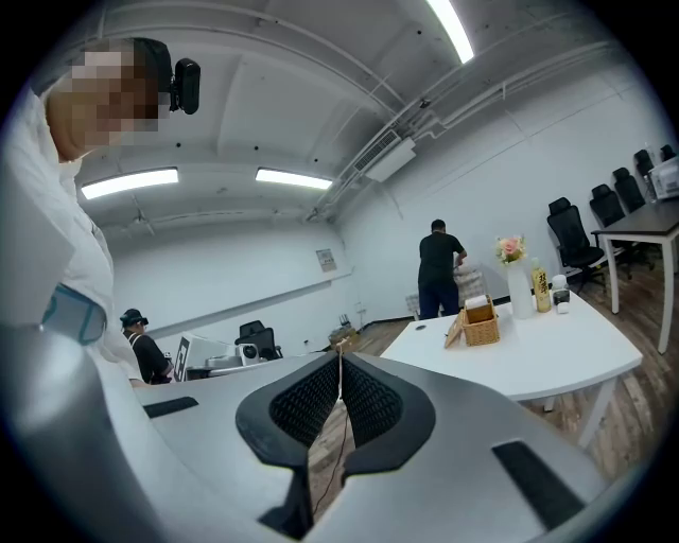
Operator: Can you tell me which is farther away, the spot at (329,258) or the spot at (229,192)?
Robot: the spot at (329,258)
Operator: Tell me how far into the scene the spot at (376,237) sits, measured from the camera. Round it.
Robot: 11 ft
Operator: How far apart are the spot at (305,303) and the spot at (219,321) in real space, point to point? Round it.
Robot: 5 ft
